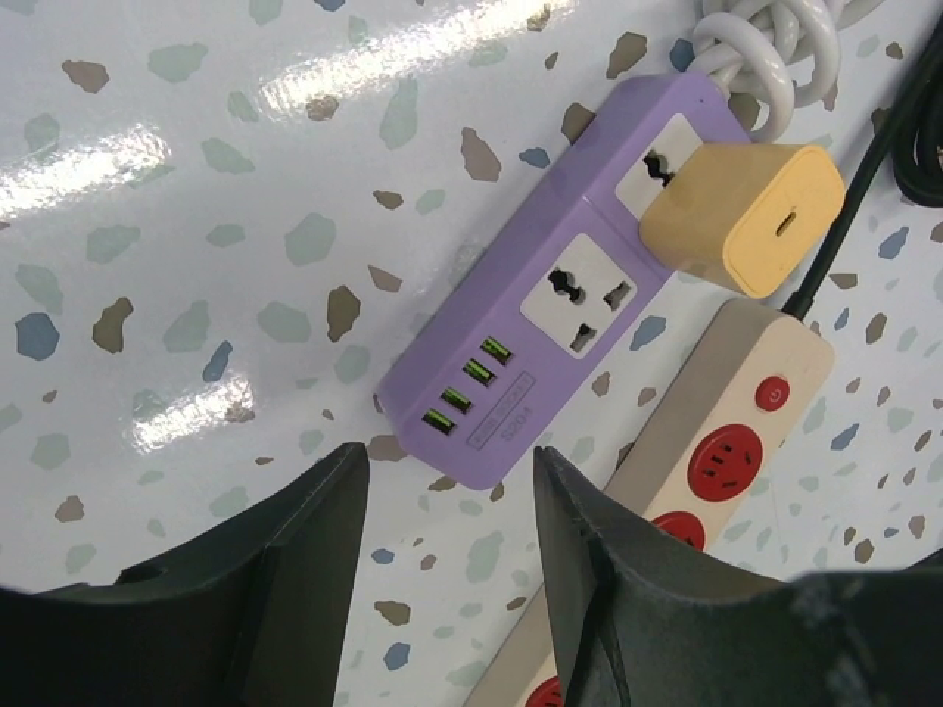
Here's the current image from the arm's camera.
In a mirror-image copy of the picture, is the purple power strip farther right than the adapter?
yes
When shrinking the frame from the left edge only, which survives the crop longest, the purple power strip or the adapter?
the adapter
